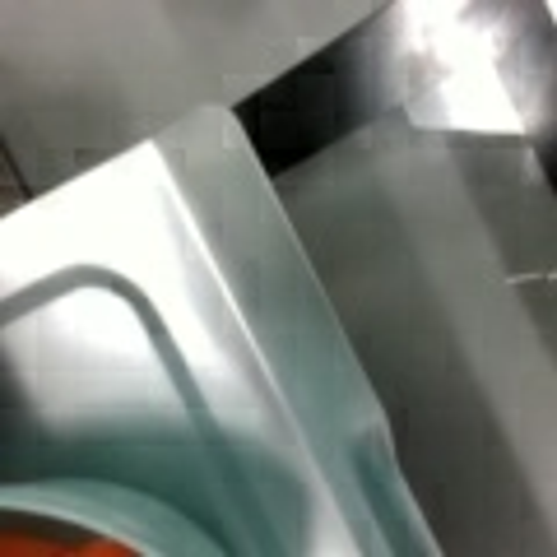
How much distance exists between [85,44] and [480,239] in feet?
0.52

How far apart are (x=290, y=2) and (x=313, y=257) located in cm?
8.6

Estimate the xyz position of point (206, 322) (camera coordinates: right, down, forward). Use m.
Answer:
(-0.025, 0.006, 0.183)

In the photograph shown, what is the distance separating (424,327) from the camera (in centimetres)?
24.0

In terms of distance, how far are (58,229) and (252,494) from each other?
88 millimetres

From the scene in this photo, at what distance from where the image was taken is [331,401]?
17.8 centimetres

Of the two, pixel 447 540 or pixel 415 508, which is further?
pixel 447 540

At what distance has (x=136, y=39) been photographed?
25.3cm

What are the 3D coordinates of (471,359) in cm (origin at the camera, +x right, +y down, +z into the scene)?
(5.7, 2.0, 23.7)

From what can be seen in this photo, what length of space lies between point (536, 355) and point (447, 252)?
0.143ft

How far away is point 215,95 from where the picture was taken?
0.25m

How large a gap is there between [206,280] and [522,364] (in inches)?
4.43

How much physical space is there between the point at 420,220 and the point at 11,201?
15.1 cm

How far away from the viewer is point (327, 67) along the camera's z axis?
0.20 metres

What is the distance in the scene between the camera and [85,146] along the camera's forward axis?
0.26 meters

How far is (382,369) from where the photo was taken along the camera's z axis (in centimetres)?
24.8

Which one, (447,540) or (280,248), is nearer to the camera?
(280,248)

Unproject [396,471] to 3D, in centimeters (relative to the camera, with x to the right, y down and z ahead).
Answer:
(2.4, 4.2, 17.4)

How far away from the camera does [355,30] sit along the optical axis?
0.636 ft

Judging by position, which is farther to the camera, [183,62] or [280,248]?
[183,62]

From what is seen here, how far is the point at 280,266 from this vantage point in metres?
0.17
